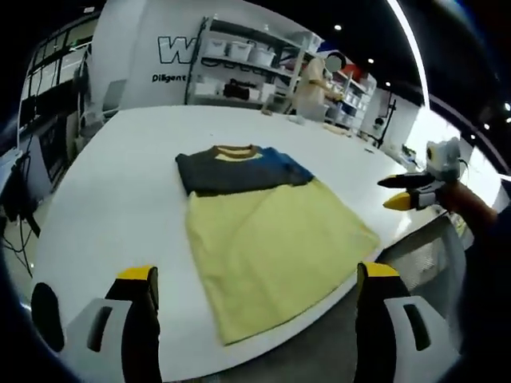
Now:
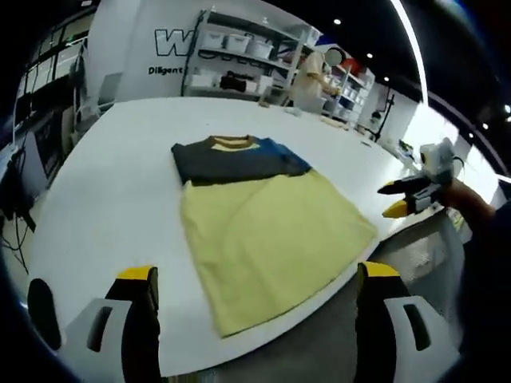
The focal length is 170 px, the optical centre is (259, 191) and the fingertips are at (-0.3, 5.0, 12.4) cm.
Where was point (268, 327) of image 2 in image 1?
[271, 334]
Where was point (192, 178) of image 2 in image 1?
[197, 189]
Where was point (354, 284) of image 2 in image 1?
[355, 294]
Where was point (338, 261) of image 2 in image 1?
[340, 270]
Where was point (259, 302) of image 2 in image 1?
[262, 312]
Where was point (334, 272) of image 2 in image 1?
[337, 281]
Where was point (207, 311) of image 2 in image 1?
[211, 321]
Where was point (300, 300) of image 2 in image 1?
[302, 309]
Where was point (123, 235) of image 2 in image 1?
[127, 246]
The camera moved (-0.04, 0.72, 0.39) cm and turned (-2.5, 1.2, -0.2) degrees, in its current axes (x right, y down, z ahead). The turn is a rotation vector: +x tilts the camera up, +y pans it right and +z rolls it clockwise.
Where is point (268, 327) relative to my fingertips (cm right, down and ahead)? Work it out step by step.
Match in image 1: (271, 334)
Lens distortion: too large to triangulate
Depth ≈ 14.1 cm
Right of the camera ≈ 1.0 cm
Down from the camera ≈ 14.8 cm
Offset = (right, down, depth) − fingertips = (1.0, 14.8, 14.1) − (-0.3, 5.0, 12.4) = (1.3, 9.8, 1.7) cm
Between the fingers? no
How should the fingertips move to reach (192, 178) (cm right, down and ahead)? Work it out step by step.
Match in image 1: (197, 189)
Lens distortion: small
With the camera's turn undone = (197, 189) rotated by (2.5, -1.2, 0.2) degrees = (193, 181)
Parallax in y = 181 − 178 = 3 px, too small to triangulate
Depth ≈ 28.2 cm
Right of the camera ≈ -11.7 cm
Down from the camera ≈ -2.3 cm
Offset = (right, down, depth) − fingertips = (-11.7, -2.3, 28.2) − (-0.3, 5.0, 12.4) = (-11.4, -7.3, 15.8) cm
Between the fingers? no
